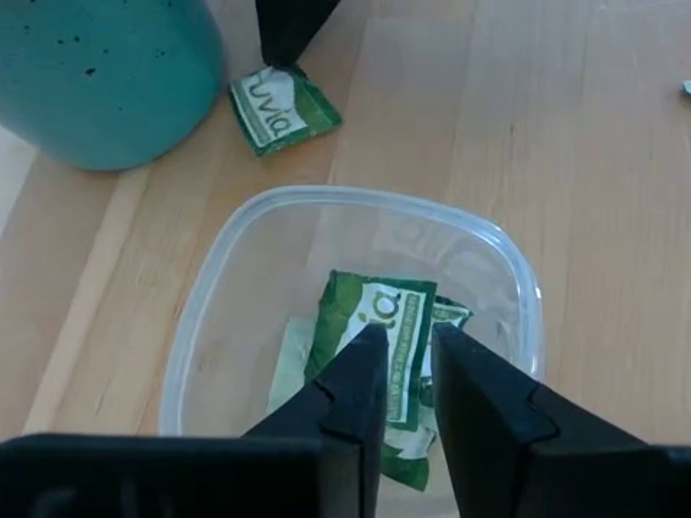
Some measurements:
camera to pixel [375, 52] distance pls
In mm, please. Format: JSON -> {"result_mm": 205}
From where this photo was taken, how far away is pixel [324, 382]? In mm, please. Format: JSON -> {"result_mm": 74}
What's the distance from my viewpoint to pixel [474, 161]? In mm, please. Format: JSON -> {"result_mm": 180}
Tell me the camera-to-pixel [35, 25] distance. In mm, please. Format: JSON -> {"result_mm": 132}
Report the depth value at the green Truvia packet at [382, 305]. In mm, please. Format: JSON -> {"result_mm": 148}
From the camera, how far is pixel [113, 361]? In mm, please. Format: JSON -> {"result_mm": 177}
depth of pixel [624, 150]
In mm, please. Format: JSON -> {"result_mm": 172}
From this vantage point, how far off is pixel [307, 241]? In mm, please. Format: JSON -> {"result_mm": 179}
